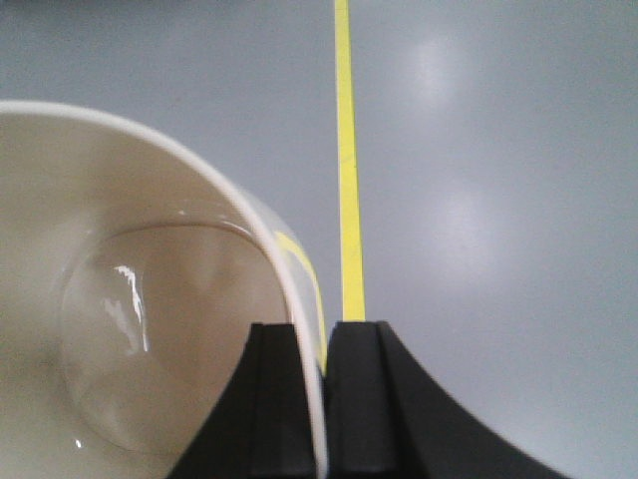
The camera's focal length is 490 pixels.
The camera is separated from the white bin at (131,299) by 20.9 centimeters.
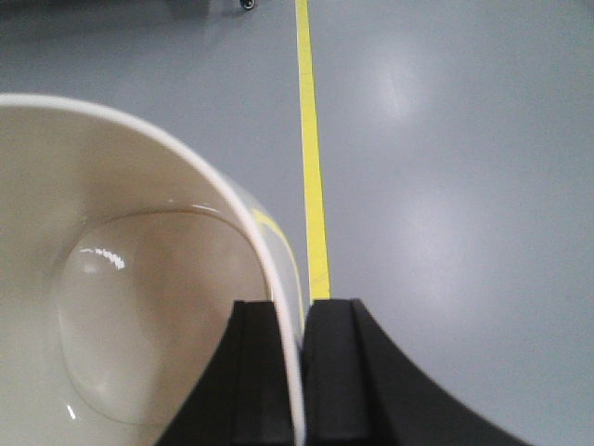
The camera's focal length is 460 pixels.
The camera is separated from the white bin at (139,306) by 20.9 centimeters.
